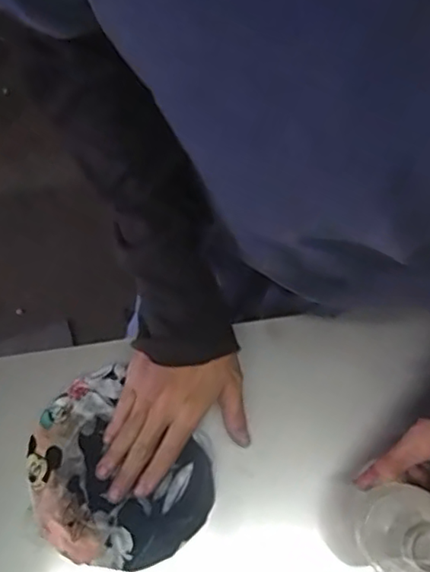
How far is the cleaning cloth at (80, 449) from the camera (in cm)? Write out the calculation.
Endpoints: (44, 409), (179, 549)
Real span ≈ 17.3 cm
Apparent span = √((179 - 44)² + (549 - 409)²) = 194 px
Focal length ≈ 610 px
Distance from the camera = focal length × real span / apparent span = 610 × 17.3 / 194 = 54.4 cm
